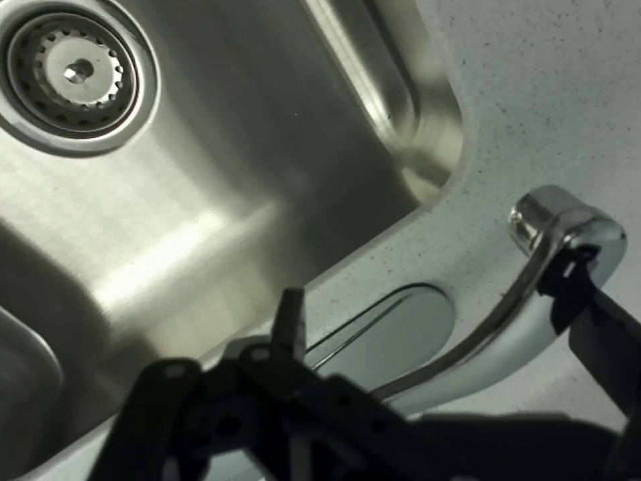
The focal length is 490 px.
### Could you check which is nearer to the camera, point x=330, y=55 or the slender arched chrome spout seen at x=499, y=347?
The slender arched chrome spout seen at x=499, y=347

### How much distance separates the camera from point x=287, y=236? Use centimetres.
Approx. 40.8 cm

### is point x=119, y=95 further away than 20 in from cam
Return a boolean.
False

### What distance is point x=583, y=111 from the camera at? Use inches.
Approx. 10.9 in

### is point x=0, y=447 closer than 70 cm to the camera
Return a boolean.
True

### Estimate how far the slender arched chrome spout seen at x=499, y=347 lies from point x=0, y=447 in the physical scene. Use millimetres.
Approx. 338 mm

